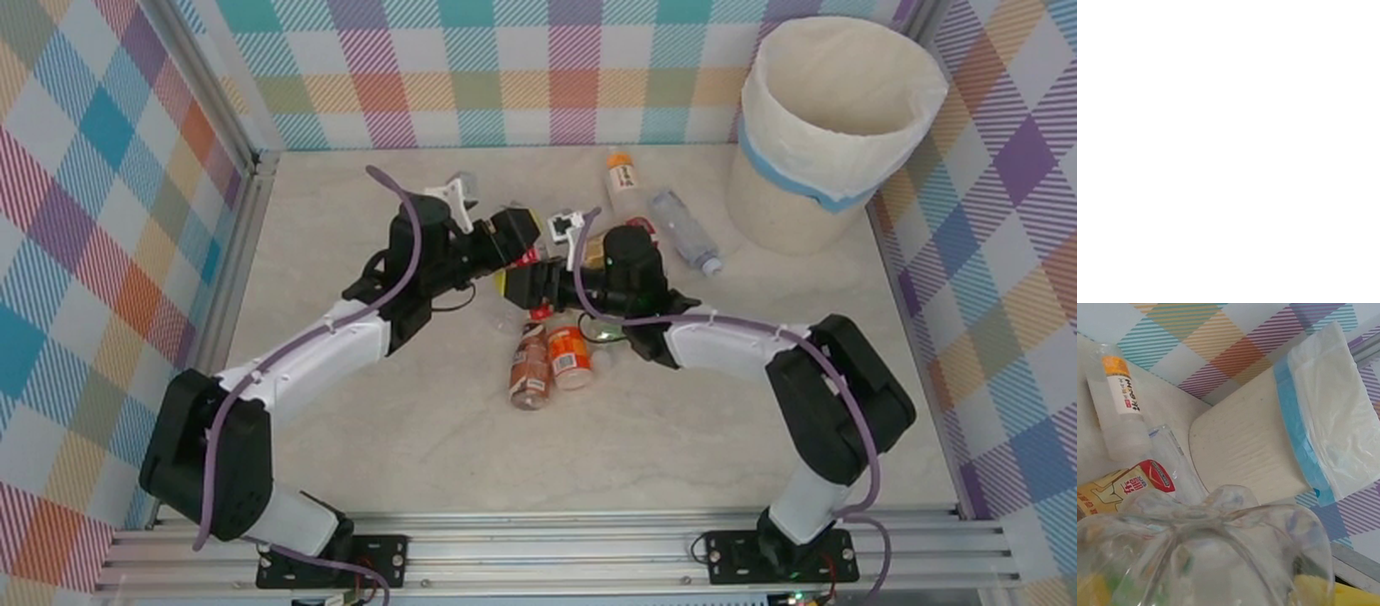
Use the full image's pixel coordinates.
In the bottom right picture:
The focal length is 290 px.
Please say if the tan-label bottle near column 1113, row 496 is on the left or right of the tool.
left
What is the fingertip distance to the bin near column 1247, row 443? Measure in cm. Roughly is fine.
41cm
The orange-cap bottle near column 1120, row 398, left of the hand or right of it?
left
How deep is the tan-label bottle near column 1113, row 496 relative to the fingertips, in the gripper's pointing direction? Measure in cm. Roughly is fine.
19cm
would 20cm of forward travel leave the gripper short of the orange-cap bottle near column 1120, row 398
yes
